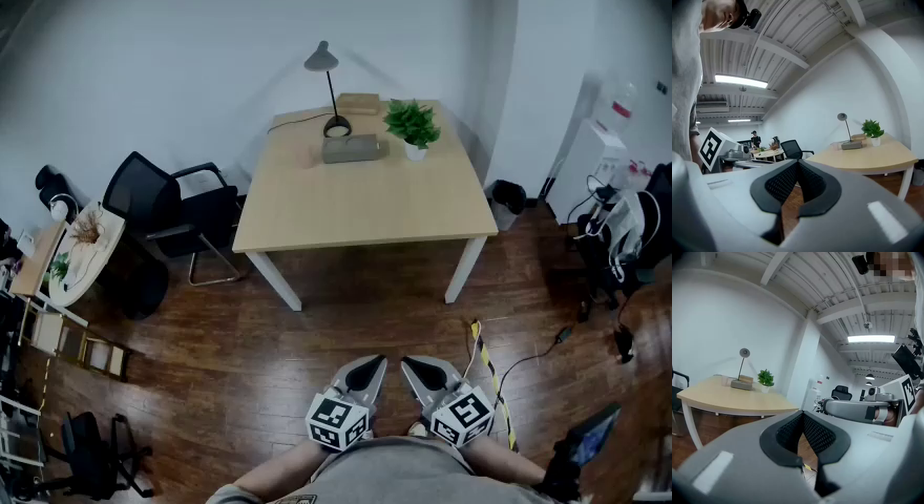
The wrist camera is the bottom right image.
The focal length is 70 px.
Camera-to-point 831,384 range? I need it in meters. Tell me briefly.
Looks like 3.02 m.
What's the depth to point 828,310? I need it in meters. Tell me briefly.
1.36 m.
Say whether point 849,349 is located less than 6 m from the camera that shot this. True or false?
True.
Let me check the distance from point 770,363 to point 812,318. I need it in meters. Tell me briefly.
1.54 m or so.
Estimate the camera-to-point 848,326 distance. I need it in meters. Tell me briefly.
Depth: 1.76 m.
